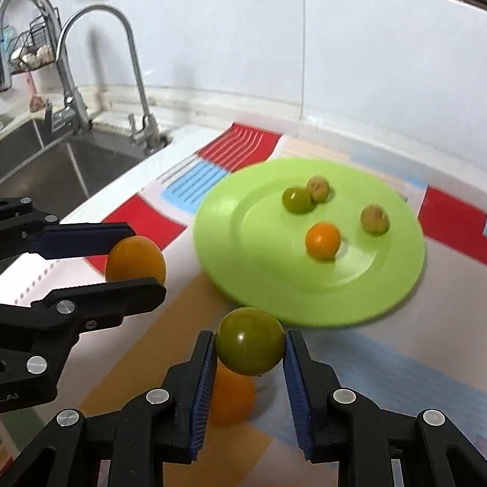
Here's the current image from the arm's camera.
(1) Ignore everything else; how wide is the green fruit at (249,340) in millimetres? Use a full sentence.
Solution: The width of the green fruit at (249,340) is 26 millimeters.
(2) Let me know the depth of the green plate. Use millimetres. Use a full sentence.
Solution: The estimated depth of the green plate from the camera is 280 millimeters.
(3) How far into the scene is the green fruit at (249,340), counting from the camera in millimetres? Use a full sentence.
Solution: In this image, the depth of the green fruit at (249,340) is roughly 107 millimeters.
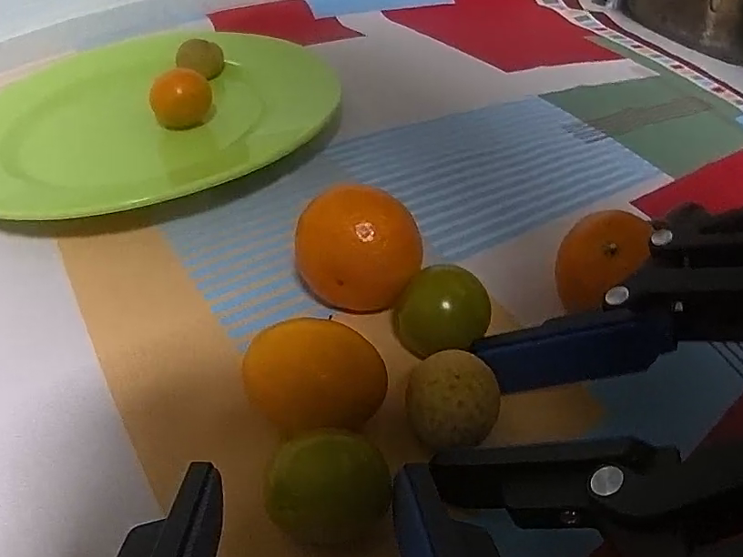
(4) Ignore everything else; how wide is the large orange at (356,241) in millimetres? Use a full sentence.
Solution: The width of the large orange at (356,241) is 38 millimeters.
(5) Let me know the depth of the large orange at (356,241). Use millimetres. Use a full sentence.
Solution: The estimated depth of the large orange at (356,241) from the camera is 158 millimeters.
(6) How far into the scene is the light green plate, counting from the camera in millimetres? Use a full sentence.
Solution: In this image, the depth of the light green plate is roughly 263 millimeters.
